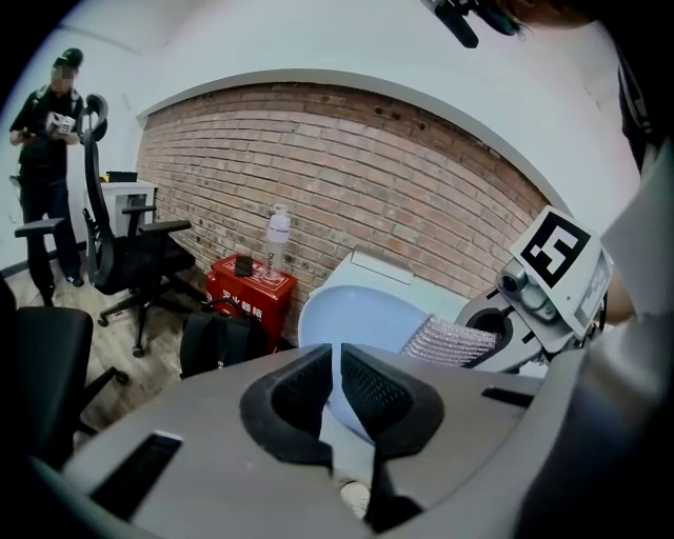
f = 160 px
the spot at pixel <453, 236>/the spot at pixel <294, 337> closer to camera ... spot at pixel <453, 236>
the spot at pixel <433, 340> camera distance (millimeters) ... 116
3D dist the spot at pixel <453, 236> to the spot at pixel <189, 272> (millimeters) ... 1662
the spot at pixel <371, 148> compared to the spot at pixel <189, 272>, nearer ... spot at pixel <371, 148>
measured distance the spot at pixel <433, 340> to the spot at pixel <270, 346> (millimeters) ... 832
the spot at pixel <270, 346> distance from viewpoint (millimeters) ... 739
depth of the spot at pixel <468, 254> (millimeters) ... 616
